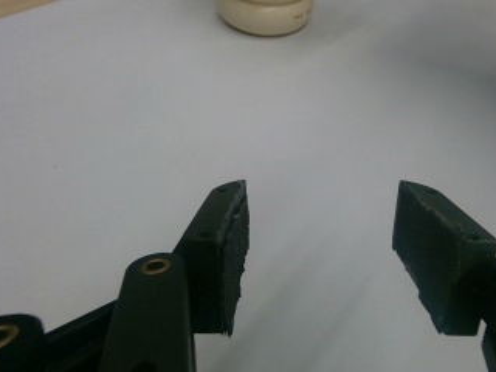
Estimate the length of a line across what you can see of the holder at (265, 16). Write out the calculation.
Real size ≈ 8.7 cm
Edge pixels: (222, 18), (309, 18)
Size in the image = 309 - 222 = 87 px
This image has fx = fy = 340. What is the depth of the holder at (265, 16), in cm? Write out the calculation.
Depth = focal length × real size / size in the image = 340 × 8.7 / 87 = 34.0 cm
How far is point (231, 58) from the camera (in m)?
0.314
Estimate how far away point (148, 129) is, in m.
0.253
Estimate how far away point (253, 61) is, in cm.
31.6
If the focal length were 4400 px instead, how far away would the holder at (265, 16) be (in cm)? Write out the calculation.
Depth = focal length × real size / size in the image = 4400 × 8.7 / 87 = 440.0 cm
